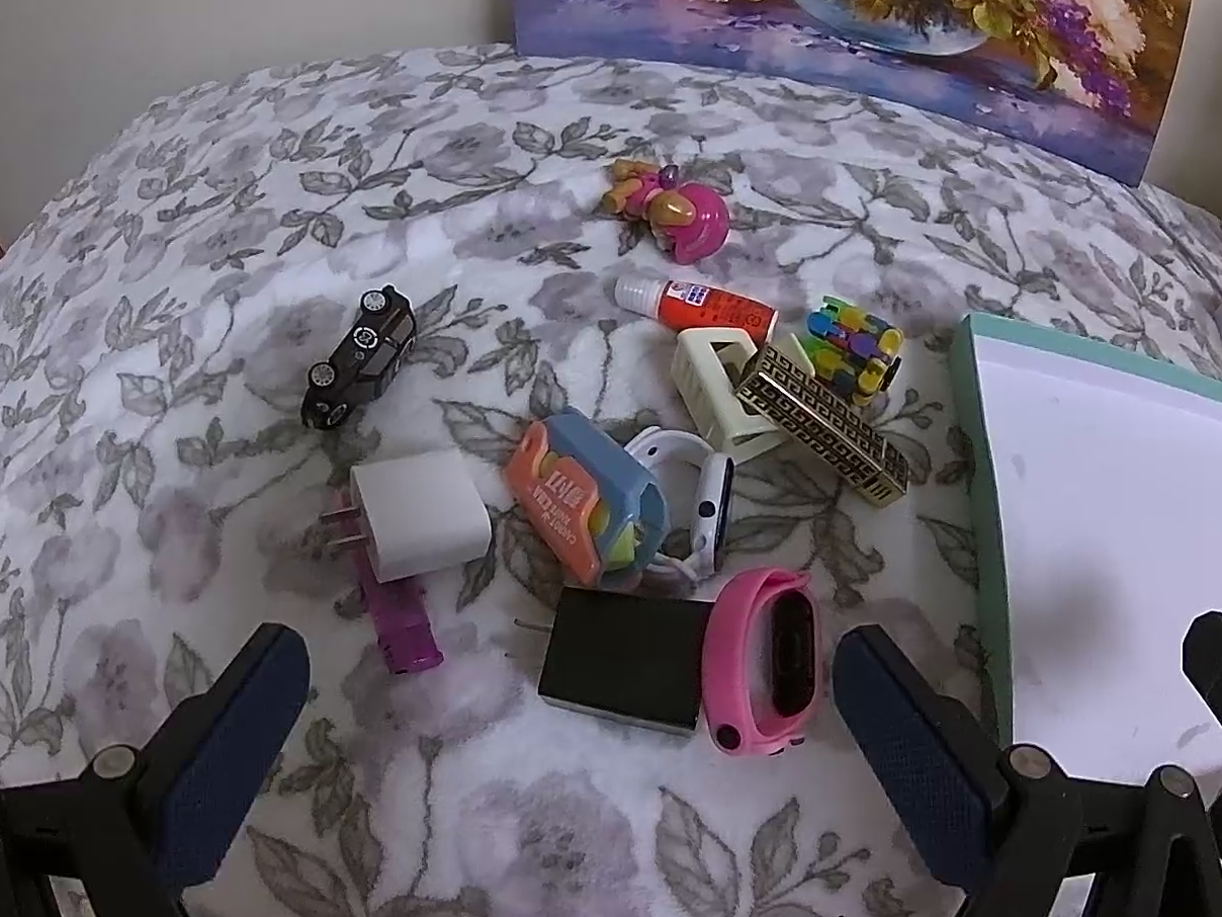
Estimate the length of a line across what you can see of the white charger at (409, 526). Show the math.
Real size ≈ 4.2 cm
Edges: (393, 458), (420, 572)
Size in pixels = √((420 − 393)² + (572 − 458)²) = 117 px
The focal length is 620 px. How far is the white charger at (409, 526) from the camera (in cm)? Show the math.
Distance from the camera = focal length × real size ÷ size in pixels = 620 × 4.2 ÷ 117 = 22.3 cm
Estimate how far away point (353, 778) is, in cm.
19.0
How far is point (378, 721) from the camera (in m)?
0.20
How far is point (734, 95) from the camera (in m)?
0.40
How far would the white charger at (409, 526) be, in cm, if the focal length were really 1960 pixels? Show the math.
Distance from the camera = focal length × real size ÷ size in pixels = 1960 × 4.2 ÷ 117 = 70.4 cm
